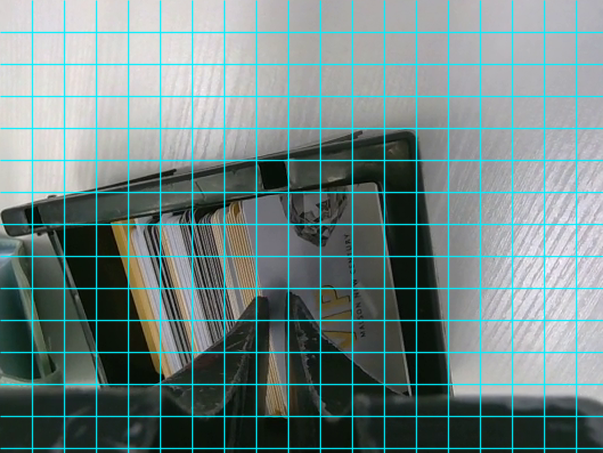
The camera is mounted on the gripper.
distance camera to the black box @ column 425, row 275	13.4 cm
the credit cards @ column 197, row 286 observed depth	16.9 cm
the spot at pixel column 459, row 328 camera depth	18.6 cm
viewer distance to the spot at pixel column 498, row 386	18.7 cm
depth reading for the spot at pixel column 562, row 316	17.1 cm
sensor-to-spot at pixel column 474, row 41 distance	15.8 cm
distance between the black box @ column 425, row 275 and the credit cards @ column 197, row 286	8.5 cm
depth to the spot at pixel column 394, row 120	17.4 cm
